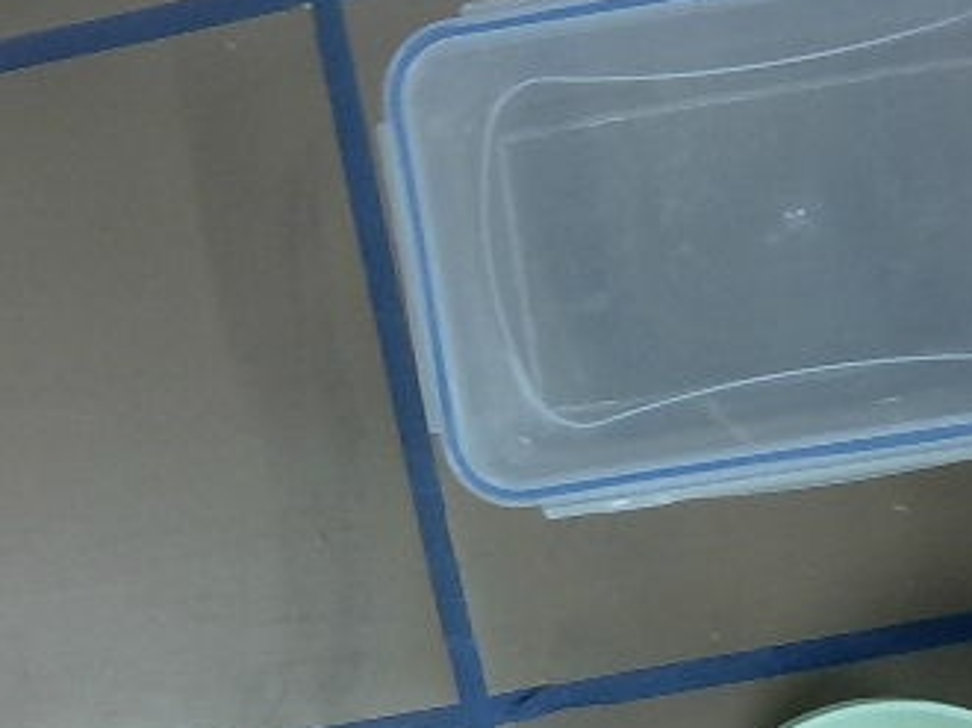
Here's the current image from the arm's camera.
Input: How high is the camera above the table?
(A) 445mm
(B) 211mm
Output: A
